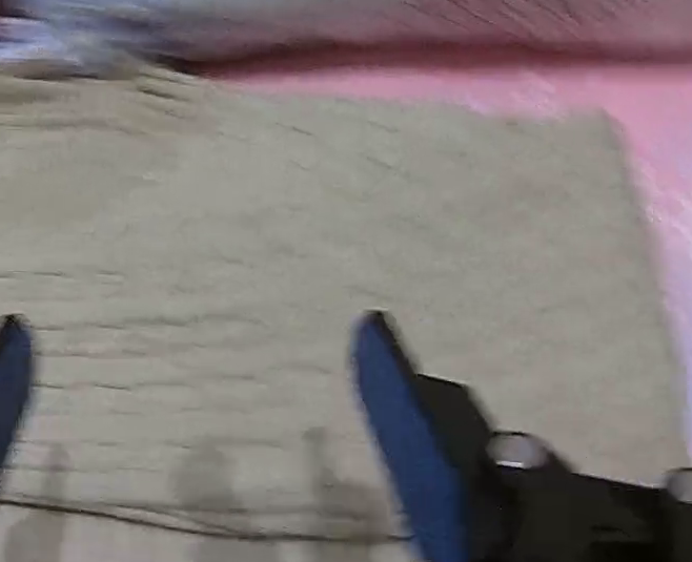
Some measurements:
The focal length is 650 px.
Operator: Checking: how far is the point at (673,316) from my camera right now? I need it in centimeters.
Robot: 19.6 centimeters, roughly.
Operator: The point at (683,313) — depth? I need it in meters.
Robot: About 0.196 meters.
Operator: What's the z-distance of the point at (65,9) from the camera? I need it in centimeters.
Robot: 23.9 centimeters.
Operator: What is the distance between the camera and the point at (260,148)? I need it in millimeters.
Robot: It's roughly 232 millimeters from the lens.
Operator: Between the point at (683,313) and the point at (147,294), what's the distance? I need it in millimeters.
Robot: Close to 175 millimeters.
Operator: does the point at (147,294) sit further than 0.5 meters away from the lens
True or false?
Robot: False
